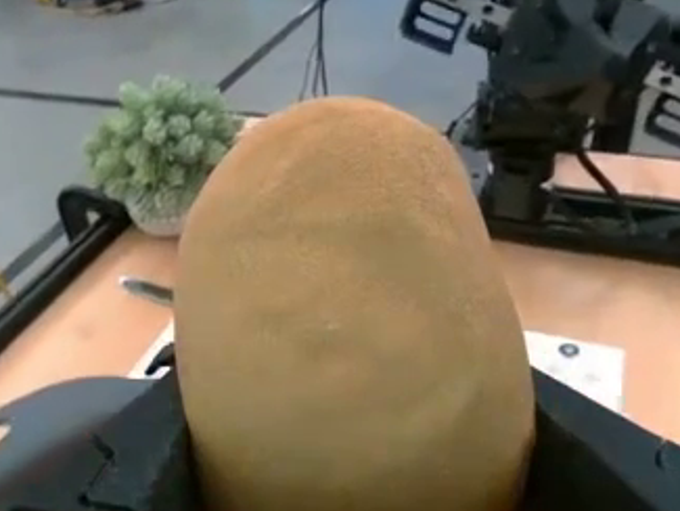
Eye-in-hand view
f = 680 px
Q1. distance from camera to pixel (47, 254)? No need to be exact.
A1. Its depth is about 2.2 metres.

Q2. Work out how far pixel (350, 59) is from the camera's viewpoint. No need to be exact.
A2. Close to 3.2 metres.

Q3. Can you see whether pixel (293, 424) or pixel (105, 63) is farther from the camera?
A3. Farther: pixel (105, 63)

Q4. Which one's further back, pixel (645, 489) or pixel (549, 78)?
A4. Farther: pixel (549, 78)

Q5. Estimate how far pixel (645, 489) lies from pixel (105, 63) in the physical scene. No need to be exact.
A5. My estimate is 3.9 metres.

